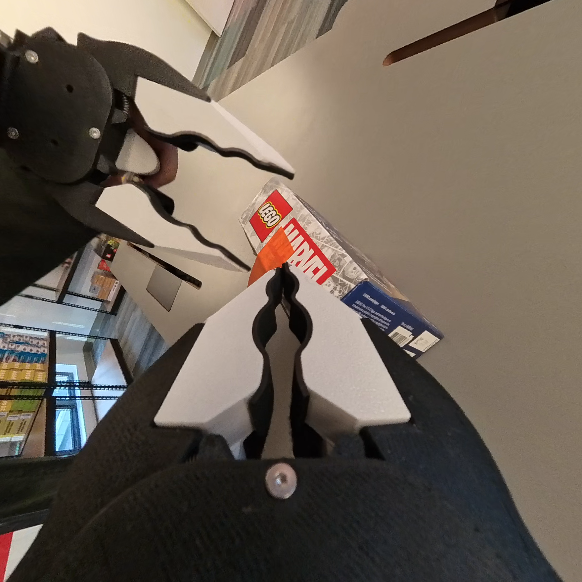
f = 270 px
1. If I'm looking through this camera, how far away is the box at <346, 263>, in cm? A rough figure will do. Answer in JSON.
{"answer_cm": 13}
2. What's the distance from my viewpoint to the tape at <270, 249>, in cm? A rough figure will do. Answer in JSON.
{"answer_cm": 17}
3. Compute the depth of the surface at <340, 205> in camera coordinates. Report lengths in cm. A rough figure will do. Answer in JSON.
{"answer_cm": 34}
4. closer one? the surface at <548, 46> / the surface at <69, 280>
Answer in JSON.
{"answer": "surface at <548, 46>"}
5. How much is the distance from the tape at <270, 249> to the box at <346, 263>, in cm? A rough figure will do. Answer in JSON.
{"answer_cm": 6}
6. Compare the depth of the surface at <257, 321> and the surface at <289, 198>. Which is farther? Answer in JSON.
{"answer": "surface at <289, 198>"}
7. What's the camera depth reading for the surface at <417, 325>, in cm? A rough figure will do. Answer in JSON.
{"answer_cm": 18}
